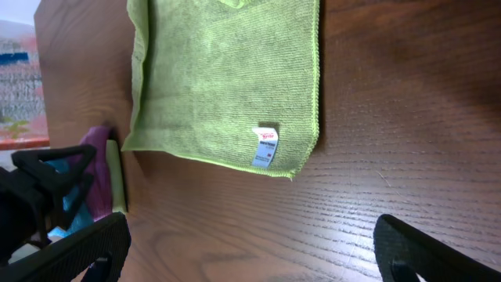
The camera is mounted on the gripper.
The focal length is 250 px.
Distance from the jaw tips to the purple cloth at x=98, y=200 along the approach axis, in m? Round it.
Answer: 0.25
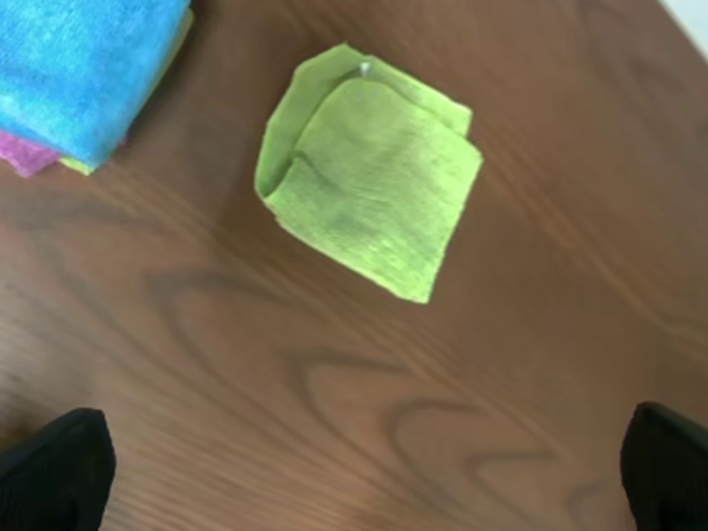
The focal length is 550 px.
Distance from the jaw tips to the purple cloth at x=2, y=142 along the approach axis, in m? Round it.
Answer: 0.21
